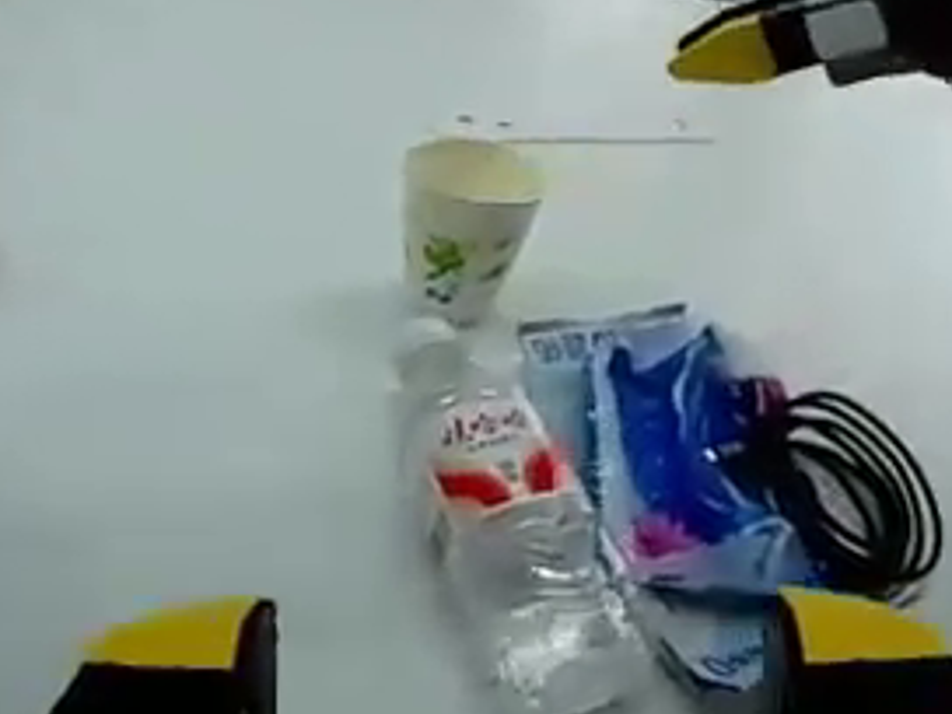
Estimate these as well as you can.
Input: Which fits the blank to make this true, closer to or farther from: 'the plastic bottle at column 491, row 481 is ___ the camera than the paper cup'?
(A) closer to (B) farther from
Output: (A) closer to
Input: If you crop this photo from the bottom edge upward, is the paper cup the last of the two to be cut away, compared with the plastic bottle at column 491, row 481?
(A) no (B) yes
Output: (B) yes
